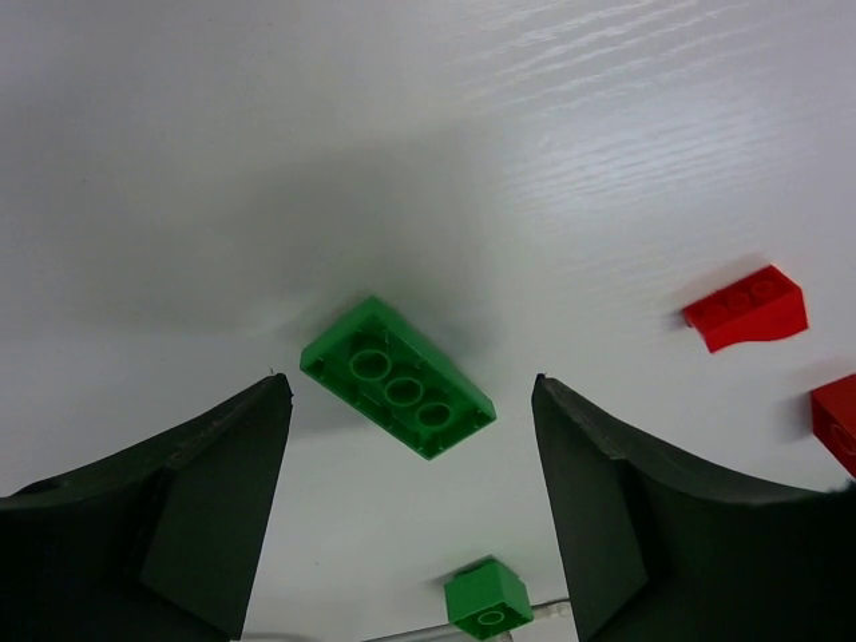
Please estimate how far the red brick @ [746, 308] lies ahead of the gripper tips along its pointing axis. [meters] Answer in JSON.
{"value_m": 0.029}

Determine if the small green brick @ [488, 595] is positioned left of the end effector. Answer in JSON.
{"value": false}

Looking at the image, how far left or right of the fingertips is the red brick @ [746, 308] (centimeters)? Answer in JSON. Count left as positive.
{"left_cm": -10.9}

